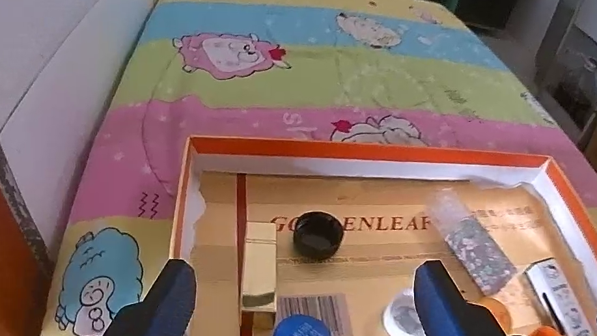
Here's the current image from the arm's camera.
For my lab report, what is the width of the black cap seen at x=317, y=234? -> Approximately 0.030 metres.
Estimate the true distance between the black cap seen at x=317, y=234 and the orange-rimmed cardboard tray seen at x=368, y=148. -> Approximately 0.076 metres.
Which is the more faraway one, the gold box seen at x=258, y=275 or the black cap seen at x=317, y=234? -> The black cap.
